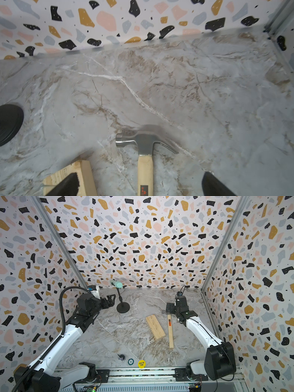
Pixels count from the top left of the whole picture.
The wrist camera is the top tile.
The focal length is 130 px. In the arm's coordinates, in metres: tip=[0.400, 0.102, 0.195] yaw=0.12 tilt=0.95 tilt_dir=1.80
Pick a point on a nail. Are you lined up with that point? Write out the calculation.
Nail: pixel (43, 185)
Where the gripper would land, going straight down: (154, 178)
Error right in the image ≈ -0.206 m
Error up in the image ≈ -0.012 m
Image right, in the arm's axes = (cos(yaw), sin(yaw)) = (cos(0.12), sin(0.12)) = (0.993, 0.120)
Image up, in the arm's axes = (-sin(yaw), cos(yaw)) = (-0.120, 0.993)
Move = error right × image right + error up × image up = -0.206 × (0.993, 0.120) + (-0.012) × (-0.120, 0.993) = (-0.203, -0.037) m
Target = tip + move = (0.400, 0.102) + (-0.203, -0.037) = (0.197, 0.065) m
Distance to move = √((-0.203)² + (-0.037)²) = 0.206 m
Lined up (within 0.02 m)? 0.206 ≥ 0.02, so no
